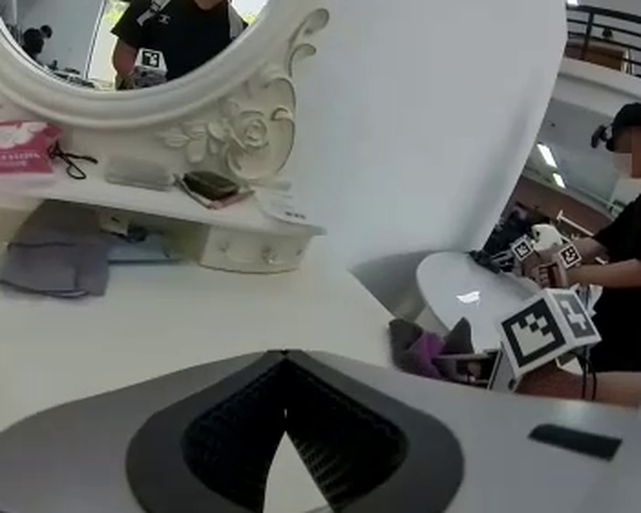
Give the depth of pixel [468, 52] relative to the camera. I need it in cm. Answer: 59.6
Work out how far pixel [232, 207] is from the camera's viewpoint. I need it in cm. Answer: 35.3
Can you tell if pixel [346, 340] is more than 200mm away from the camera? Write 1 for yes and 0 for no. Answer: 1
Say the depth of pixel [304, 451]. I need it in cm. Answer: 10.1
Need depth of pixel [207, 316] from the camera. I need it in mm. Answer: 299
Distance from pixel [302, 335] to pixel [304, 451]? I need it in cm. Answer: 25.0
